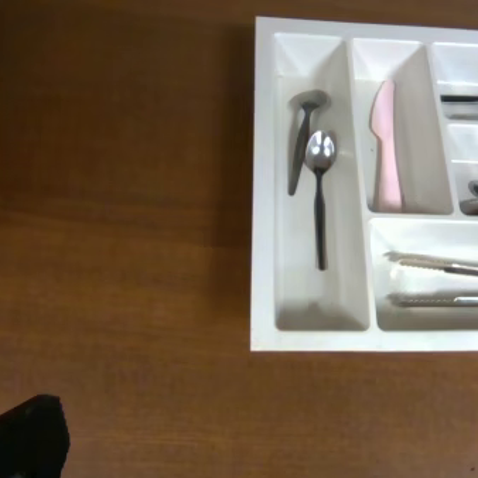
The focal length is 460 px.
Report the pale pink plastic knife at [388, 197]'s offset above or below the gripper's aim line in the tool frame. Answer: down: 7.1 cm
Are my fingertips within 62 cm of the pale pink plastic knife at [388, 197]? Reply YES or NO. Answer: YES
